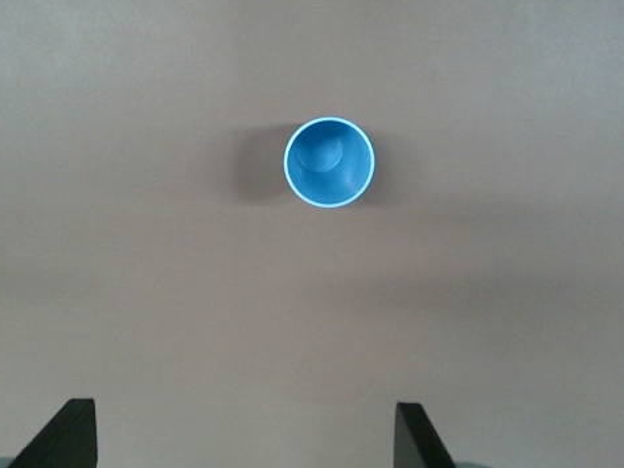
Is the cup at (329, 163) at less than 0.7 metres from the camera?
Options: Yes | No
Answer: Yes
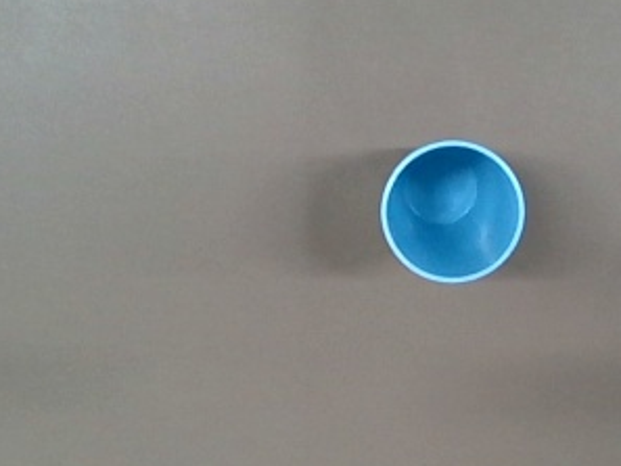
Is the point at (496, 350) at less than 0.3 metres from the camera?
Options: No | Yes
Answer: No
